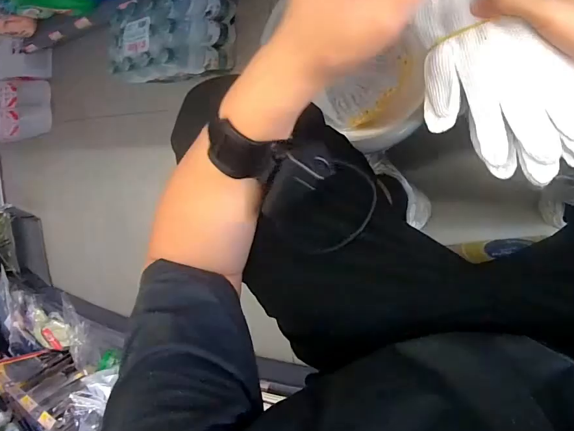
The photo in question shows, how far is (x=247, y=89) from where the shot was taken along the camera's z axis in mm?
257

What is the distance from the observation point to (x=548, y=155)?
25.0 centimetres

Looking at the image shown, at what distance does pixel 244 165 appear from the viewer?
0.287m

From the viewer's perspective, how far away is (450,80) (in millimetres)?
276

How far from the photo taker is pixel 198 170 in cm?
31.0

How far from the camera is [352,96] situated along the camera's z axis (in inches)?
25.70

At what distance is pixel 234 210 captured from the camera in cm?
31.8
